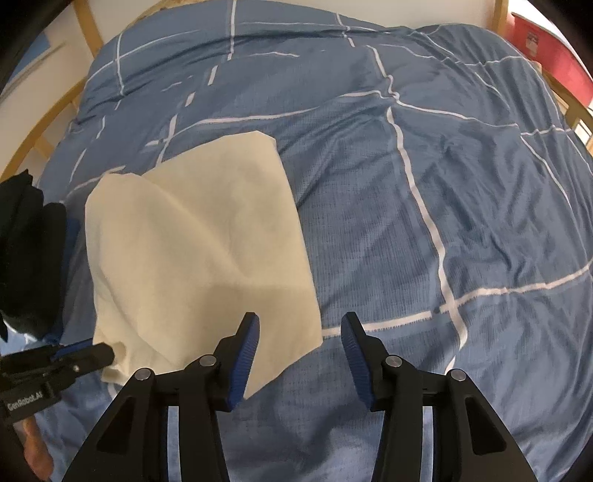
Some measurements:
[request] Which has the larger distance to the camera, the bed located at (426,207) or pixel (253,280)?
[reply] The bed located at (426,207).
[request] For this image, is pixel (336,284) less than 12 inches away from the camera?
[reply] Yep.
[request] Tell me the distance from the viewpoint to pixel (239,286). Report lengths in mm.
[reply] 154 millimeters.
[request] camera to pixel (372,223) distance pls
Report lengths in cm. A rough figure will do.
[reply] 20 centimeters.
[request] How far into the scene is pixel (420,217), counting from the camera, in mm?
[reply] 199 millimeters.
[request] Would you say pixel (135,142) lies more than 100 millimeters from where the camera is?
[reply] Yep.
